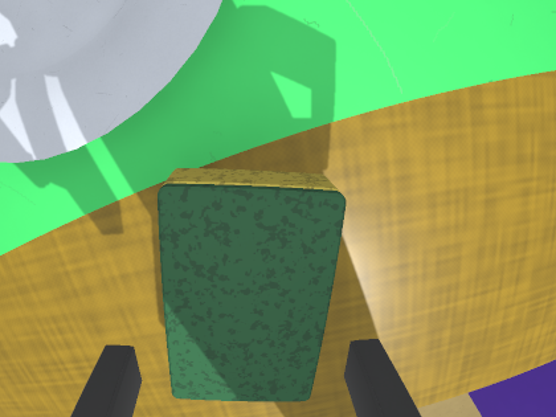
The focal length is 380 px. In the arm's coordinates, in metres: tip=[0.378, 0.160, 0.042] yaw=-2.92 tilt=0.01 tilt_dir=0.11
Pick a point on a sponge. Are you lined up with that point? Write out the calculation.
Sponge: at (246, 279)
Spot straight below the gripper: (241, 324)
Error right in the picture ≈ 0.002 m
Error up in the picture ≈ 0.020 m
Picture right, in the arm's axes = (cos(yaw), sin(yaw)) = (cos(-2.92), sin(-2.92)) = (-0.976, -0.220)
Picture up, in the arm's axes = (-sin(yaw), cos(yaw)) = (0.220, -0.976)
Move = error right · picture right + error up · picture up = 0.002 · (-0.976, -0.220) + 0.020 · (0.220, -0.976) = (0.002, -0.020) m
Goal = tip + move = (0.378, 0.160) + (0.002, -0.020) = (0.380, 0.140) m
Distance to move = √(0.002² + (-0.020)²) = 0.02010 m
Lined up (within 0.02 m)? 0.02010 ≥ 0.02, so no
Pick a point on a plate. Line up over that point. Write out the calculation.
Plate: at (44, 37)
Spot straight below the gripper: (241, 324)
Error right in the picture ≈ -0.077 m
Error up in the picture ≈ 0.116 m
Picture right, in the arm's axes = (cos(yaw), sin(yaw)) = (cos(-2.92), sin(-2.92)) = (-0.976, -0.220)
Picture up, in the arm's axes = (-sin(yaw), cos(yaw)) = (0.220, -0.976)
Move = error right · picture right + error up · picture up = -0.077 · (-0.976, -0.220) + 0.116 · (0.220, -0.976) = (0.101, -0.096) m
Goal = tip + move = (0.378, 0.160) + (0.101, -0.096) = (0.479, 0.064) m
Distance to move = √(0.101² + (-0.096)²) = 0.139 m
Already lined up (within 0.02 m)? 0.139 ≥ 0.02, so no
